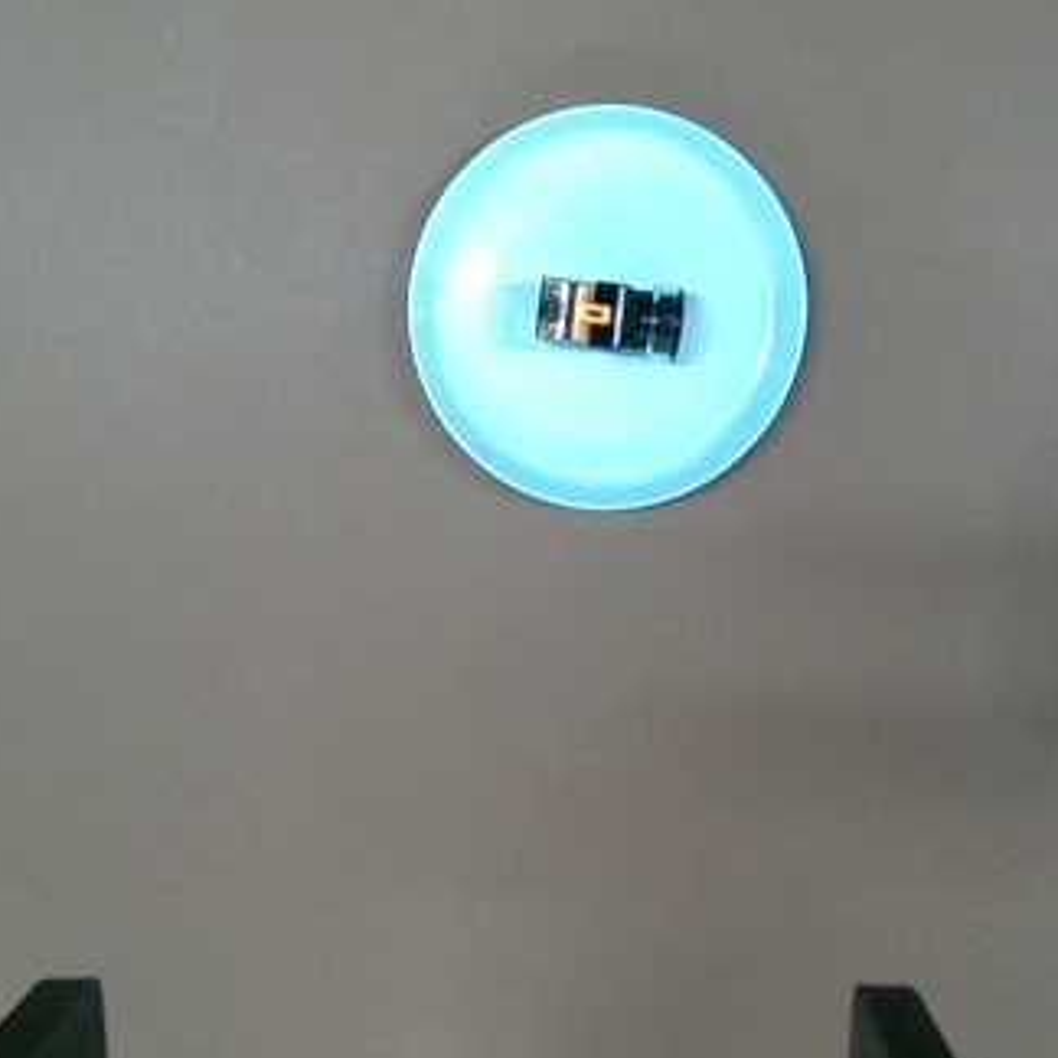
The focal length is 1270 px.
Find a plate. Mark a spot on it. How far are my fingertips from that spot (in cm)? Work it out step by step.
Where the fingertips would meet: pixel (479, 1054), depth ≈ 16.4 cm
Plate: pixel (615, 458), depth ≈ 61.3 cm
Ahead = object depth - fingertip depth = 61.3 - 16.4 = 44.9 cm
Right of the fingertips ≈ 3.8 cm
Down from the fingertips ≈ -11.9 cm
Distance = √(ahead² + right² + down²) = √(44.9² + 3.8² + (-11.9)²) = 46.6 cm
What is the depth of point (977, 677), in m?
0.63
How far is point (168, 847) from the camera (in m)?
0.66
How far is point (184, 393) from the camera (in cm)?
62.0
